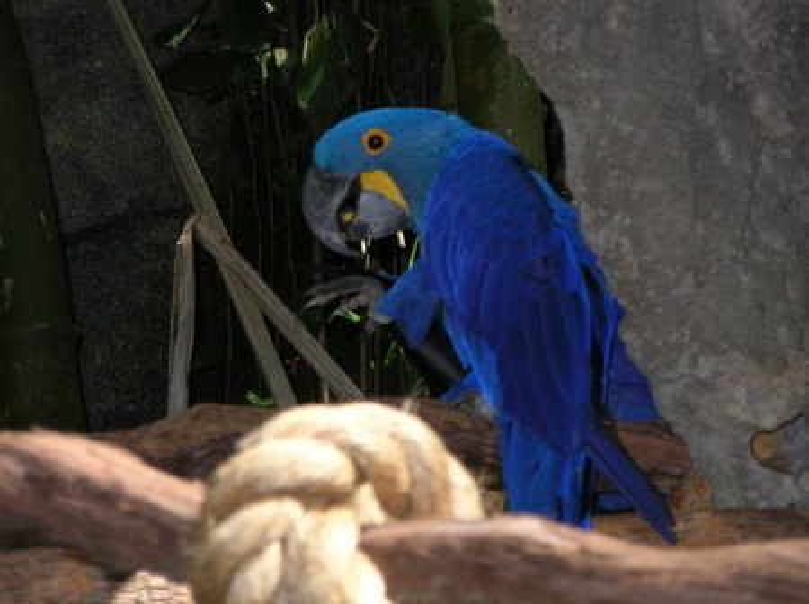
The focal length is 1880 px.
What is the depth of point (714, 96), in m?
1.99
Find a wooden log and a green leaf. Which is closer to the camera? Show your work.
Wooden log: pixel (459, 435), depth ≈ 204.8 cm
Green leaf: pixel (331, 65), depth ≈ 286.5 cm
Comparison: 204.8 < 286.5
Answer: wooden log
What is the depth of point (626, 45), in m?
1.99
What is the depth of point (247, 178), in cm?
350.6
